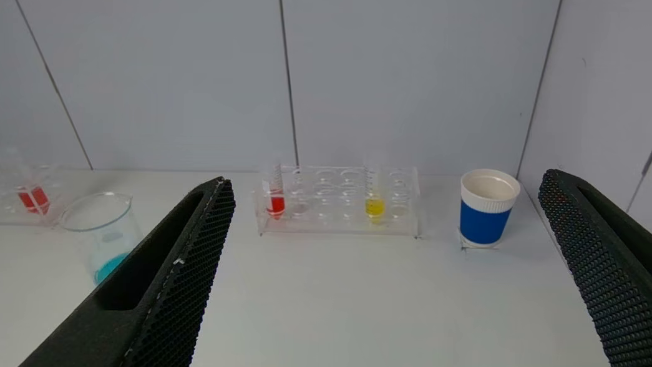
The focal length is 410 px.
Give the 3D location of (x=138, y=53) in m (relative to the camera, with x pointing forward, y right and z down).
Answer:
(0.666, -0.292, -0.202)

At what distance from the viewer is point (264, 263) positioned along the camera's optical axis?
0.545 meters

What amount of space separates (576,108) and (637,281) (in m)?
0.522

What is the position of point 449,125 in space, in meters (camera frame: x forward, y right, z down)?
(0.675, 0.208, -0.098)

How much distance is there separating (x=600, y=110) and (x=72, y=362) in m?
0.541

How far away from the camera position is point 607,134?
0.436 metres

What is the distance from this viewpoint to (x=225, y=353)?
0.432m

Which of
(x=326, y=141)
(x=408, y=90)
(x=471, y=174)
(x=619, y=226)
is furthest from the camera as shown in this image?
(x=326, y=141)

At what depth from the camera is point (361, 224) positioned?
59.2 cm

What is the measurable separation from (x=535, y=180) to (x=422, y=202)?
184mm

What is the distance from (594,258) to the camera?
0.298 feet

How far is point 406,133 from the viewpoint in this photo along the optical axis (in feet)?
2.269

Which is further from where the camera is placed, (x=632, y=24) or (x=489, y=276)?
(x=489, y=276)

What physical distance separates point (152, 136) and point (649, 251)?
2.529 feet

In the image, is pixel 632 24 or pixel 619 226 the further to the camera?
pixel 632 24

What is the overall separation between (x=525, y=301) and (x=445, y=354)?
130mm

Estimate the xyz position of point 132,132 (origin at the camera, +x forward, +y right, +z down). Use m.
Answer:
(0.747, -0.340, -0.089)

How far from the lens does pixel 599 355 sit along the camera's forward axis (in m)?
0.397

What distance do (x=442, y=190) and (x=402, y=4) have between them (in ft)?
0.962

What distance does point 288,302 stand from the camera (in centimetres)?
48.6

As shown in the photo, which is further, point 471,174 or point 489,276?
point 471,174

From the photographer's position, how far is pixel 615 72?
428mm

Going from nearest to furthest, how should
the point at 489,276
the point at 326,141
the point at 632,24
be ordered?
the point at 632,24, the point at 489,276, the point at 326,141
